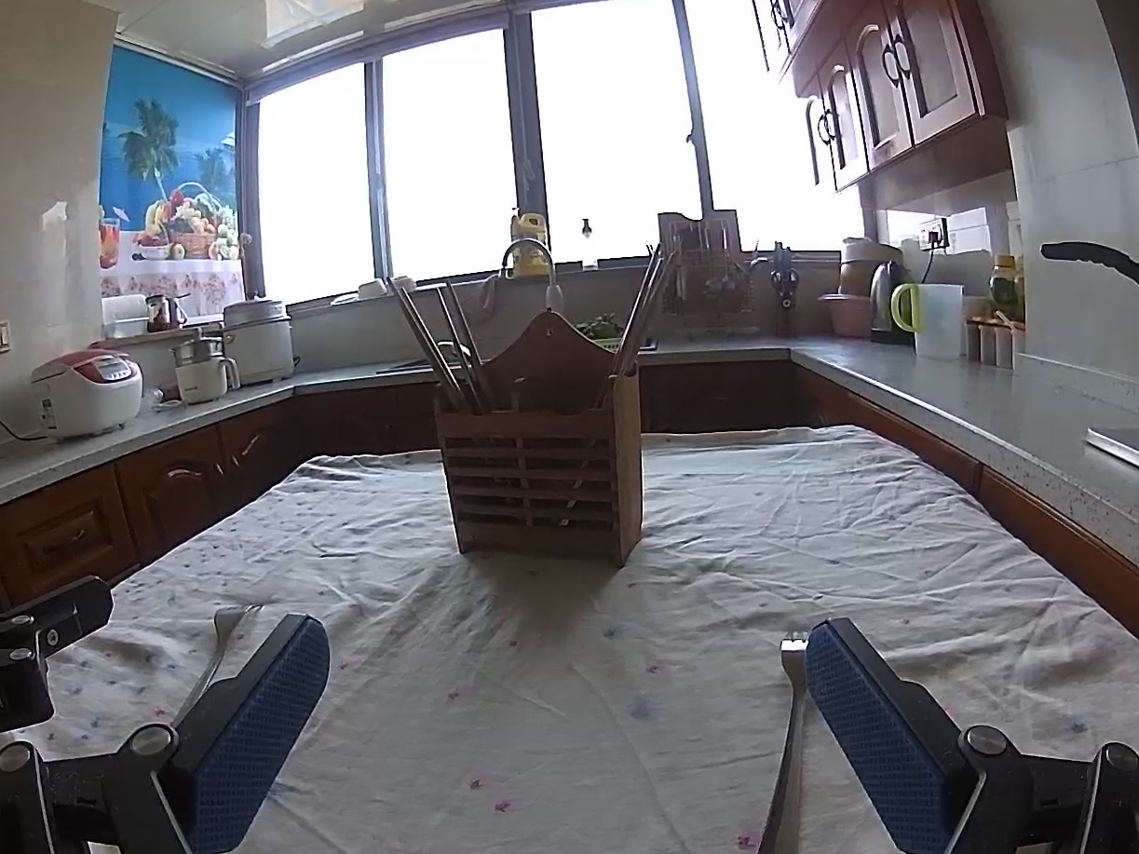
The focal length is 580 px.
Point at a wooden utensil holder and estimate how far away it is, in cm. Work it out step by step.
Pixel: (533, 479)
Edge pixels: (448, 491), (640, 467)
Apparent size = √((640 − 448)² + (491 − 467)²) = 193 px
True size ≈ 15.3 cm
Depth = focal length × true size / apparent size = 580 × 15.3 / 193 = 46.0 cm
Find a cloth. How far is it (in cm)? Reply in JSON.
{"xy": [517, 806], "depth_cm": 20.0}
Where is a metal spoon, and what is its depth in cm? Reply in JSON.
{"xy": [227, 617], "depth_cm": 33.5}
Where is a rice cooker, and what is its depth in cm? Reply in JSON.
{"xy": [83, 390], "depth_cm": 100.8}
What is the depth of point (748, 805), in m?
0.19
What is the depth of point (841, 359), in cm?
106.1
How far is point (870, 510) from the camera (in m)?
0.45
